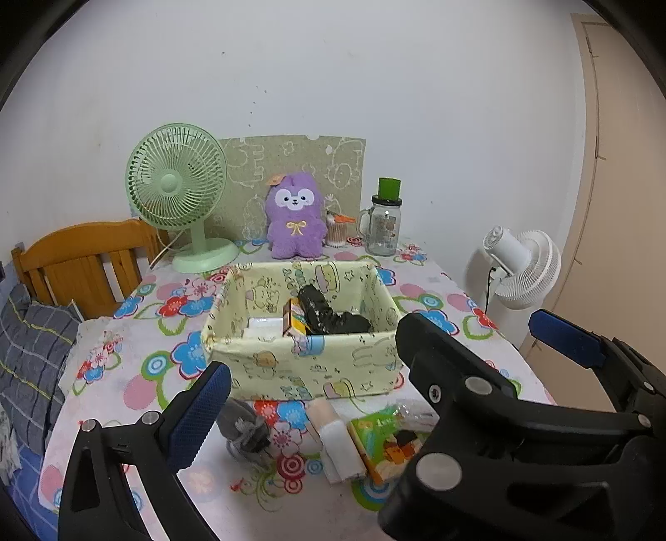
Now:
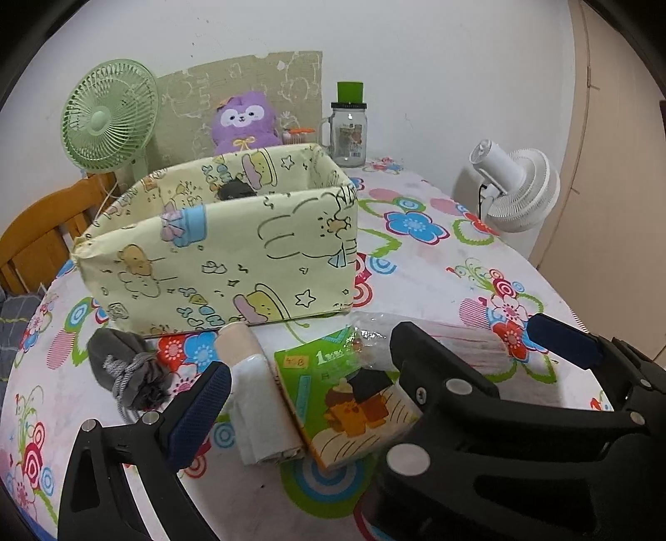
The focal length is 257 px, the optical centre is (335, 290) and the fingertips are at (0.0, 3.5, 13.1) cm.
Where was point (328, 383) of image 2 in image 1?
[383, 437]
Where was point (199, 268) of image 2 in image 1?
[308, 367]
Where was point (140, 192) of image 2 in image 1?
[231, 283]
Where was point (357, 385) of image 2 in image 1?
[399, 438]
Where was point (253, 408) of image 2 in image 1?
[337, 451]
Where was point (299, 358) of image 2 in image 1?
[367, 423]
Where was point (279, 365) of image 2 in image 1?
[355, 427]
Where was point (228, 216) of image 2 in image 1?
[338, 345]
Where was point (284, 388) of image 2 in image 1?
[358, 439]
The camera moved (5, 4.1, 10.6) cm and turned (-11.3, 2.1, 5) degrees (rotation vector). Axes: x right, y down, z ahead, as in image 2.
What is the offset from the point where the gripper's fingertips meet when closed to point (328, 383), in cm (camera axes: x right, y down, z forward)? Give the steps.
Match in image 1: (383, 437)
Lens distortion: too large to triangulate
Estimated depth ≈ 12.6 cm
Right of the camera ≈ -0.4 cm
Down from the camera ≈ 4.8 cm
From the fingertips = (right, down, depth) - fingertips = (-0.4, 4.8, 12.6) - (0.0, 3.5, 13.1) = (-0.4, 1.3, -0.5) cm
Between the fingers? maybe
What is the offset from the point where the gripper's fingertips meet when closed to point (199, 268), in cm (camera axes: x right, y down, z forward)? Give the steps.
Match in image 1: (308, 367)
Lens distortion: too large to triangulate
Estimated depth ≈ 13.4 cm
Right of the camera ≈ -7.9 cm
Down from the camera ≈ -1.3 cm
From the fingertips = (right, down, depth) - fingertips = (-7.9, -1.3, 13.4) - (0.0, 3.5, 13.1) = (-7.9, -4.8, 0.3) cm
Between the fingers? no
